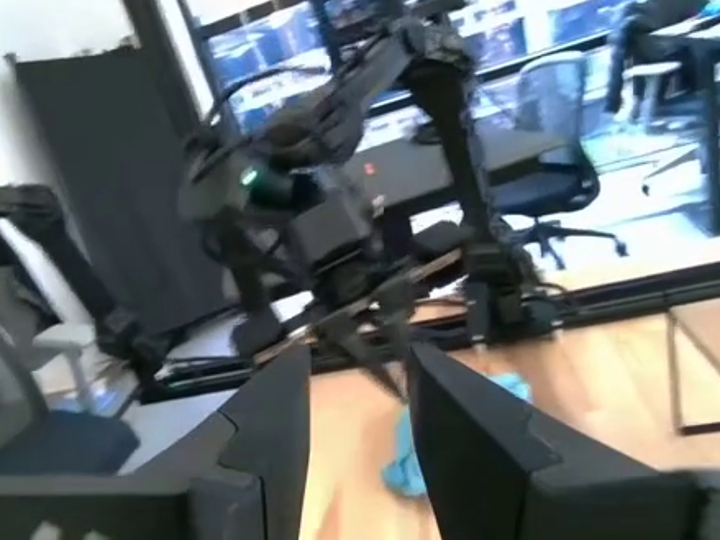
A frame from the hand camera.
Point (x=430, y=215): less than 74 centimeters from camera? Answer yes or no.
No.
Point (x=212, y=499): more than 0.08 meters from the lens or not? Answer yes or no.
No.
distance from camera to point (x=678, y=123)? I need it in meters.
The depth is 3.179 meters.
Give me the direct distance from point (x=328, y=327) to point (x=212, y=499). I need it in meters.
I get 0.320 meters.
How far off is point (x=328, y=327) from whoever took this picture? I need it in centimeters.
Point (x=328, y=327) sits about 35.6 centimeters away.
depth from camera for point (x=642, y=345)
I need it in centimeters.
Maybe 70.1 centimeters.
